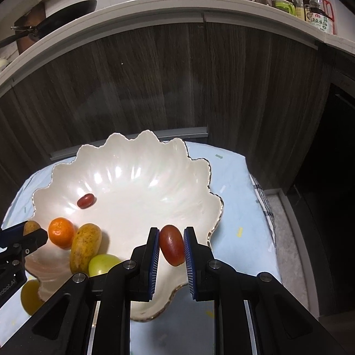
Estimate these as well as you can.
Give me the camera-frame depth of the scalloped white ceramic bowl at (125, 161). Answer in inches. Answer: 11.0 in
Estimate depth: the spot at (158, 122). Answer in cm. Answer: 46.8 cm
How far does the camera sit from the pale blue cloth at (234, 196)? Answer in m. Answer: 0.242 m
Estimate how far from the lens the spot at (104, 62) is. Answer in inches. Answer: 12.6 in
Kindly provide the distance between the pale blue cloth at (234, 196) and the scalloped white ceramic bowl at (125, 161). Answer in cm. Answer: 18.8 cm
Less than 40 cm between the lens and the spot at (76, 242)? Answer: yep
